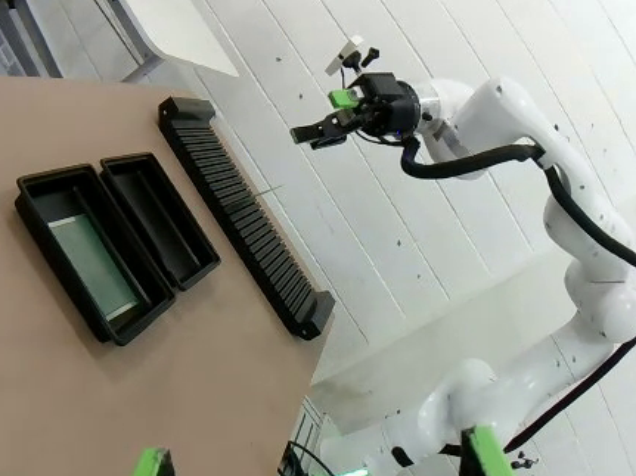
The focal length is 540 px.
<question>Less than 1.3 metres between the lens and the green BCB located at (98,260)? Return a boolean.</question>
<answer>true</answer>
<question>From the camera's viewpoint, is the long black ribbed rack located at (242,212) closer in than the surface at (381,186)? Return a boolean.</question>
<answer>true</answer>
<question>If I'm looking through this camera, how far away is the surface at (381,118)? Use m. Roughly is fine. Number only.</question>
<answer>0.71</answer>
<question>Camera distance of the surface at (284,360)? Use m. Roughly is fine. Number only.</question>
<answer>0.81</answer>
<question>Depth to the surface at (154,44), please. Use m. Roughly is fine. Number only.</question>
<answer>1.07</answer>
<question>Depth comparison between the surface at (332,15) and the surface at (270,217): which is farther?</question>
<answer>surface at (332,15)</answer>
